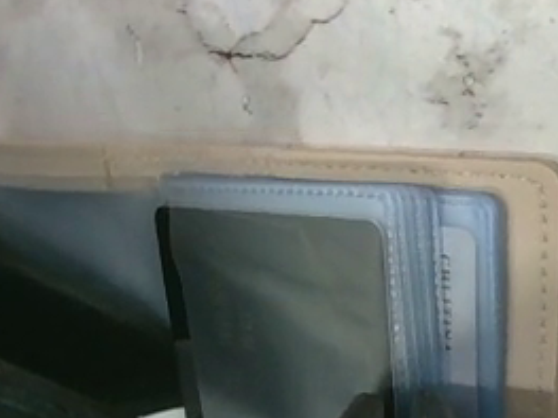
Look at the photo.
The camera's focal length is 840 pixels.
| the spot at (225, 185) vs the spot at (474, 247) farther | spot at (225, 185) |
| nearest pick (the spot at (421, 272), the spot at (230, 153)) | spot at (421, 272) |
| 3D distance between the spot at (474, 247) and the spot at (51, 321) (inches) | 4 |
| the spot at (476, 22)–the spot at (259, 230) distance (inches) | 2 |
